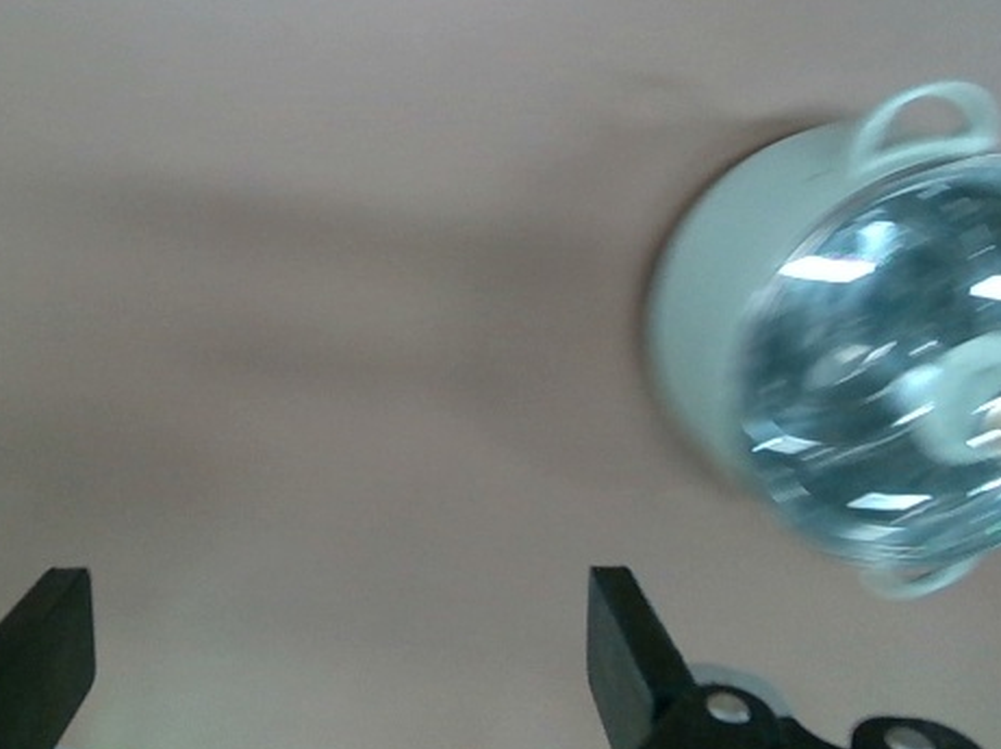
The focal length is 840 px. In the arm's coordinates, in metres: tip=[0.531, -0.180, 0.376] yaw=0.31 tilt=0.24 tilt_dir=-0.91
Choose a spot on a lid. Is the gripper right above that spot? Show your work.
Lid: pixel (913, 354)
Spot straight below the gripper: (326, 183)
Offset right in the picture: about 0.304 m
Offset up in the picture: about -0.075 m
Picture right, in the arm's axes = (cos(yaw), sin(yaw)) = (cos(0.31), sin(0.31)) = (0.952, 0.305)
Picture up, in the arm's axes = (-sin(yaw), cos(yaw)) = (-0.305, 0.952)
Move = offset right * picture right + offset up * picture up = 0.304 * (0.952, 0.305) + (-0.075) * (-0.305, 0.952) = (0.312, 0.021) m
Target = tip + move = (0.531, -0.180) + (0.312, 0.021) = (0.843, -0.159) m
Length of the move = sqrt(0.312^2 + 0.021^2) = 0.313 m
Lined up (within 0.02 m)? 0.313 >= 0.02, so no
